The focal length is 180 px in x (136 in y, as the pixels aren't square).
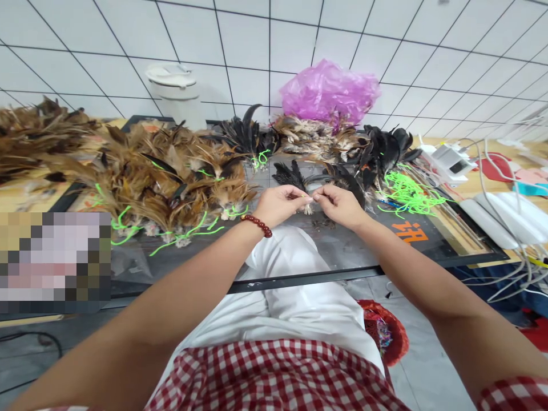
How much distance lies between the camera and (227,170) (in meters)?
0.38

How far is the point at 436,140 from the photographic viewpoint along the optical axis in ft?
2.10

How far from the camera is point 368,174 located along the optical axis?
0.43 meters

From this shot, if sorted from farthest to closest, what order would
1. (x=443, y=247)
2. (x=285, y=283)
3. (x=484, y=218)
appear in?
(x=443, y=247)
(x=484, y=218)
(x=285, y=283)

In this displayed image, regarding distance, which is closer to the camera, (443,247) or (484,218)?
(484,218)

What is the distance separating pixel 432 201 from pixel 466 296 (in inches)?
10.93

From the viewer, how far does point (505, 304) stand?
53.1 centimetres

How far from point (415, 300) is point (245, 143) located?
503 millimetres

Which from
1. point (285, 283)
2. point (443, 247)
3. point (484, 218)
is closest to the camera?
point (285, 283)

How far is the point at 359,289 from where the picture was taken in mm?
960

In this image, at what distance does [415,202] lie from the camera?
1.151 ft

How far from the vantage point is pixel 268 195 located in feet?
0.96

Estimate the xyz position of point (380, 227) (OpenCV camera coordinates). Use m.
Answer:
(0.175, 0.049, 0.275)

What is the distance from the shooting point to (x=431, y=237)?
0.41 meters

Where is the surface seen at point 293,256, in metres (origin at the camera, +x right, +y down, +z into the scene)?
(0.048, 0.157, 0.416)

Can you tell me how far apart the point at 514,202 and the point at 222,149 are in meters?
0.66

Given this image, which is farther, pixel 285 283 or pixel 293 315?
pixel 293 315

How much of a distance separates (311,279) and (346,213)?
148 millimetres

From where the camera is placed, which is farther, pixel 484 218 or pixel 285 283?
pixel 484 218

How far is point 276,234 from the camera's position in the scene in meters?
0.48

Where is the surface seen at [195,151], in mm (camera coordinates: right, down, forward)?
(-150, -140, 383)

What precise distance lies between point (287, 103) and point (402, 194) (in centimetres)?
40.2

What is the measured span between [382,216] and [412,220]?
0.198ft
